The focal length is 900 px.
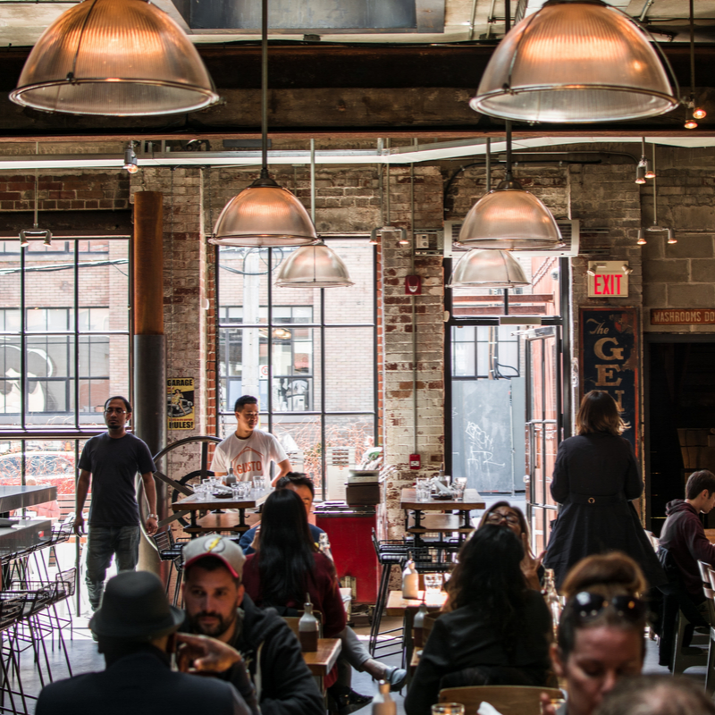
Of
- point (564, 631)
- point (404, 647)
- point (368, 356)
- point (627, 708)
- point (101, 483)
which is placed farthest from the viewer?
point (368, 356)

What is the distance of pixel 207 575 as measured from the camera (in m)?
2.73

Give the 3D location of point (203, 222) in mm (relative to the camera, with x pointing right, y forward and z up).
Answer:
(-1331, 7758, 1169)

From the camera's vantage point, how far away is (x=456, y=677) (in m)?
2.79

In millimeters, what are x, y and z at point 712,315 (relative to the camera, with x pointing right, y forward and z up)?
(3033, 7668, 355)

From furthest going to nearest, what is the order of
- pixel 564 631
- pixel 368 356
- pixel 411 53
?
pixel 368 356 > pixel 411 53 > pixel 564 631

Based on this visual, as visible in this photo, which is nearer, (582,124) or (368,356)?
(582,124)

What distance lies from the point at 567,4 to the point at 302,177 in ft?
18.7

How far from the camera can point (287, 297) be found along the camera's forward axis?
7.95 meters

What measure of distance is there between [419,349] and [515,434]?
5558 mm

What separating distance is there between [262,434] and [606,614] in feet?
15.7

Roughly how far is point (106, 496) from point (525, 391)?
4128 mm

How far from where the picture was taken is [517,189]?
13.3 ft

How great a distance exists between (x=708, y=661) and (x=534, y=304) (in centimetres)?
392

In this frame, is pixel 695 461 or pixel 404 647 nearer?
pixel 404 647

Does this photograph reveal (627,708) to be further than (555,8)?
No

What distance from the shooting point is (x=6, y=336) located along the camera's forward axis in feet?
26.1

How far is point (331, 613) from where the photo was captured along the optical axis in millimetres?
3889

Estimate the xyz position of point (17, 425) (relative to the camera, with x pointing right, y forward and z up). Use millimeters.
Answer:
(-2999, 7922, -603)

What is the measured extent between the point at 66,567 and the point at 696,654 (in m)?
5.28

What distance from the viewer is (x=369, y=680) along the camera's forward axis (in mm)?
5691

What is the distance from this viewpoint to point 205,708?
6.33ft

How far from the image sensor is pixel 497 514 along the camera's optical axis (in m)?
4.21
